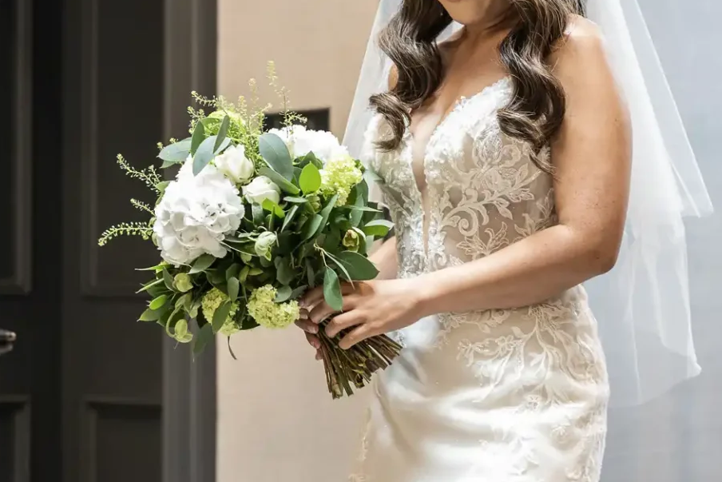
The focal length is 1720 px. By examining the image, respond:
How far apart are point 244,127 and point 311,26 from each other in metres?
1.52

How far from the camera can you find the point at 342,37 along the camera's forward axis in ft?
12.9

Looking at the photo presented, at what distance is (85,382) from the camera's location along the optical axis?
5.34 m

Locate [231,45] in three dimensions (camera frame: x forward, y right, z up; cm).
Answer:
(418, -32, 48)

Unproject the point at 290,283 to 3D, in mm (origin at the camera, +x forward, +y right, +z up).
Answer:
(2449, -101, -60)

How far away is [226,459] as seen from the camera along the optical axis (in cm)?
416

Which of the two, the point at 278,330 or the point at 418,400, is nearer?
the point at 418,400

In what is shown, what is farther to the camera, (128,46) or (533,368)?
(128,46)

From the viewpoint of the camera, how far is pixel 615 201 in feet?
8.41

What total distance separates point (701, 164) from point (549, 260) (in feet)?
6.45

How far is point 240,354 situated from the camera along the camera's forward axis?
411 centimetres

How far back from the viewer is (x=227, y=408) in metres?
4.16

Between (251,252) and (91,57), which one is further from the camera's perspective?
(91,57)

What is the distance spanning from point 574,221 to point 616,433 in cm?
167

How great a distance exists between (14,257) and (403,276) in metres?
2.81

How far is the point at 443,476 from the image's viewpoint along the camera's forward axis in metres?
2.57

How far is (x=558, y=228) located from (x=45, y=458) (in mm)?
3155

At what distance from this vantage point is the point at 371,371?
8.57 feet

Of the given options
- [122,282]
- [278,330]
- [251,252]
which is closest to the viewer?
[251,252]

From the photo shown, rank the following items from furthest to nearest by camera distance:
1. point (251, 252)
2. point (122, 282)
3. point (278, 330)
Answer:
point (122, 282)
point (278, 330)
point (251, 252)

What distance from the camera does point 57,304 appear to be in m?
5.42

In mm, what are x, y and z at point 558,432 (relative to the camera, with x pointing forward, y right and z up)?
(2561, 292, -281)

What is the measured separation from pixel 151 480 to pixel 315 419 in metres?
1.34
